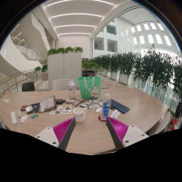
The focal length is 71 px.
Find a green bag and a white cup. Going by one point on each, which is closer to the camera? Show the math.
Green bag: at (89, 85), depth ≈ 81.9 cm
White cup: at (80, 115), depth ≈ 44.9 cm
Comparison: 44.9 < 81.9
Closer: white cup
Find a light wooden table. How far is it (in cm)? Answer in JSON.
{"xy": [89, 134], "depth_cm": 38.3}
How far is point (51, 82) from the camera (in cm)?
287.3
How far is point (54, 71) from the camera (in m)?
2.742
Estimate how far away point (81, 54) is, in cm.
277.8
